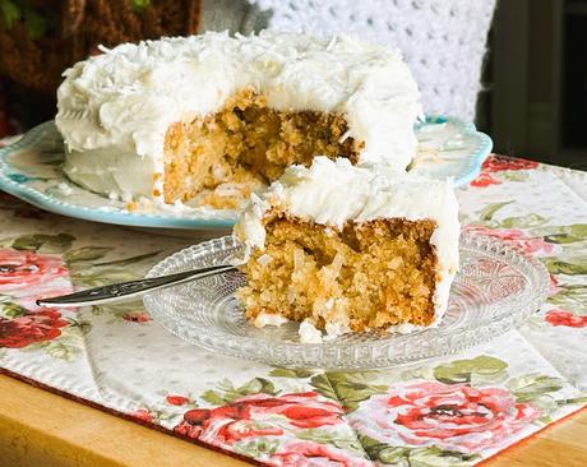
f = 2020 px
How far does the silver fork lie from the point of view of this shot? No need to be exact.
=> 97 centimeters
What depth would a depth sensor at the camera report for the clear glass plate? No need to be exact.
=> 97 centimeters
In this picture, how far from the camera is point (317,368)? No need to be exact.
=> 92 centimeters
